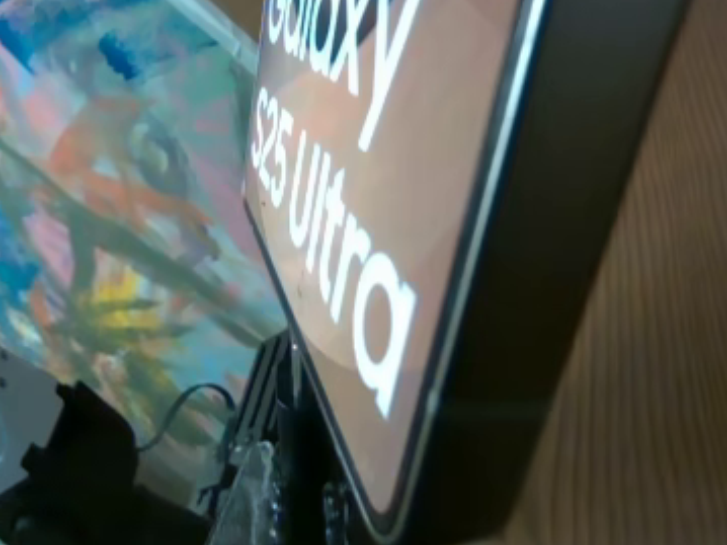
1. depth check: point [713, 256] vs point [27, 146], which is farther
point [27, 146]
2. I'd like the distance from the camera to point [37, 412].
about 35.1 cm
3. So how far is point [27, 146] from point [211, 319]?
about 43.2 cm
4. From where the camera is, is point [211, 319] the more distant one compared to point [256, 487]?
yes
